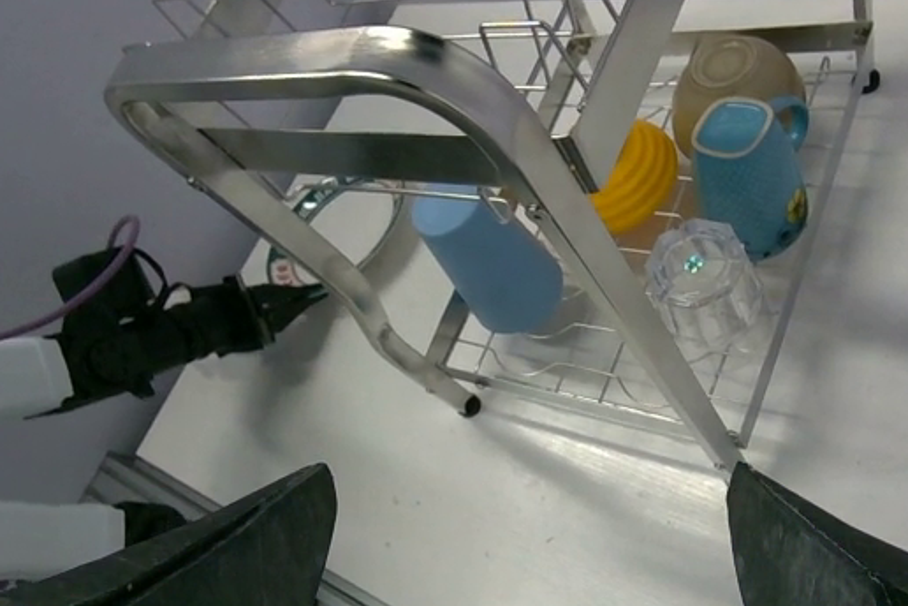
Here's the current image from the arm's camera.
Input: what's the forward distance to the blue cup at pixel 746,171 from the fingertips along the approach axis
(in centimeters) Reply in plain English.
Output: The blue cup at pixel 746,171: 32.9 cm.
Input: Which way should I jog the tool to line it up with the blue cup at pixel 746,171, left or right? Reply in plain English.
Output: Pretty sure it's right.
